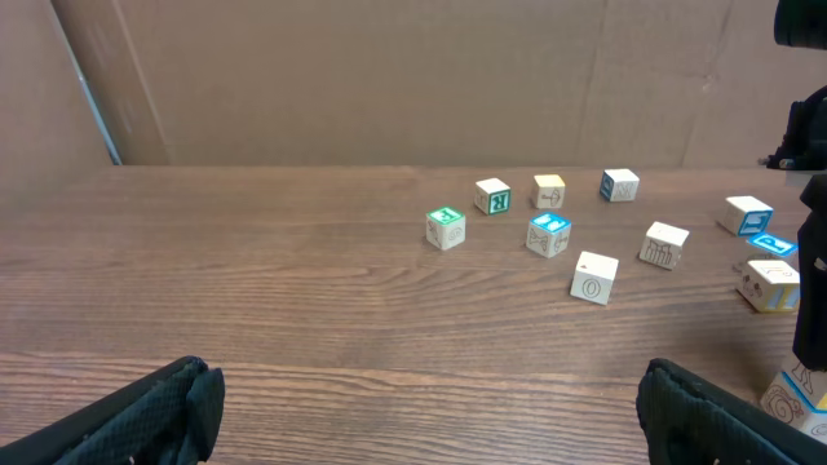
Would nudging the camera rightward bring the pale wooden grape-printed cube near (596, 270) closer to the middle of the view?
yes
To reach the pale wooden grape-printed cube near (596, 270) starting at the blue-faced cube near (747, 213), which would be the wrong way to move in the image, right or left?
right
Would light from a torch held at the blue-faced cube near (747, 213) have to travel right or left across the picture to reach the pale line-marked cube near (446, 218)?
left
